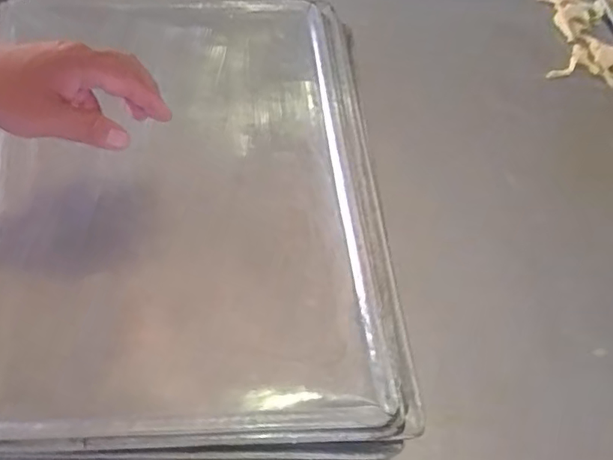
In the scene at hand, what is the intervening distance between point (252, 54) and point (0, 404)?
420 millimetres

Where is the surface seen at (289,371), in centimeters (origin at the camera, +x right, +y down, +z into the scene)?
(-1.3, 10.5, 41.3)

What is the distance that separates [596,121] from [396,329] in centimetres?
38.8

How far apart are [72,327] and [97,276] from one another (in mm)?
50

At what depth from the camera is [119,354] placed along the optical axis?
39.9 centimetres

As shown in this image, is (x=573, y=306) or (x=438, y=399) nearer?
(x=438, y=399)

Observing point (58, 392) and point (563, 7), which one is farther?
point (563, 7)

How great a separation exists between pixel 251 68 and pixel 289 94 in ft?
0.169

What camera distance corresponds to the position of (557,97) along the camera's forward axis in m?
0.728

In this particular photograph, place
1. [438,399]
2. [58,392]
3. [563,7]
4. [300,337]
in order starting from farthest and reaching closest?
[563,7], [438,399], [300,337], [58,392]

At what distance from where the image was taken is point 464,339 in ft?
1.662

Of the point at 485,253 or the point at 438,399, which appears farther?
the point at 485,253

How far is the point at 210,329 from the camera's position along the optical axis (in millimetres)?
421

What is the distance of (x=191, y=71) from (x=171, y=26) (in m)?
0.064

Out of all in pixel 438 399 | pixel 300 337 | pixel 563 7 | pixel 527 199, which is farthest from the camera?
pixel 563 7

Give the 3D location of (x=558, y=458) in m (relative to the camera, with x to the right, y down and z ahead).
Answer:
(0.191, 0.179, 0.461)

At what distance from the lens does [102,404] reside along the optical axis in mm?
373

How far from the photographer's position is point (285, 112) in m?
0.572

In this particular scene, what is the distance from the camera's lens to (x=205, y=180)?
0.511m

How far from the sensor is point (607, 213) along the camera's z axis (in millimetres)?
618

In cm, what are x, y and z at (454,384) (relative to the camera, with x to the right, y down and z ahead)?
(11.9, 12.9, 48.5)

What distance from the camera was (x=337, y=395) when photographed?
1.352 ft

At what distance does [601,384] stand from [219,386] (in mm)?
325
